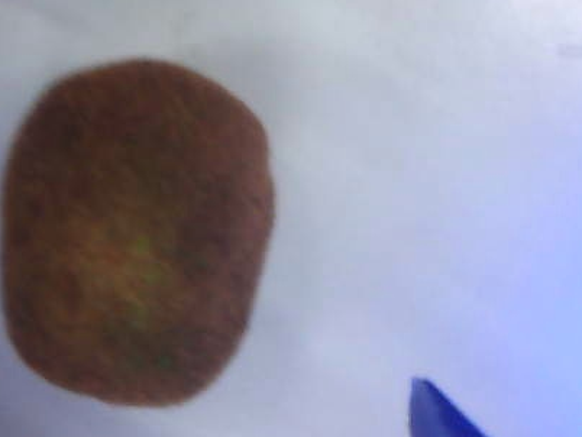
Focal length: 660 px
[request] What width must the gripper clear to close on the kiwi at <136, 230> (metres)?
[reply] 0.052 metres
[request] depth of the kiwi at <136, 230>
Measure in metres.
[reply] 0.115 metres
